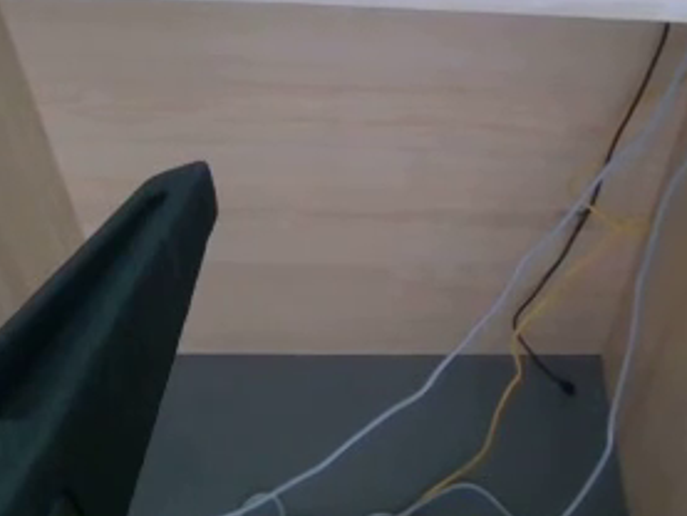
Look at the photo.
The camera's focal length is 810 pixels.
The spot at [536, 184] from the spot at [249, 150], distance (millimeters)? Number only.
351
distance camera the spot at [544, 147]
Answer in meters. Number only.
0.970
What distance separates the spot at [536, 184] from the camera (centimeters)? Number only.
101.4
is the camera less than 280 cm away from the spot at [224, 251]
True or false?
true
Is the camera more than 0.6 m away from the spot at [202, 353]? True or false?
true
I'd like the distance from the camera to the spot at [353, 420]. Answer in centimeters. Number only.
123.2
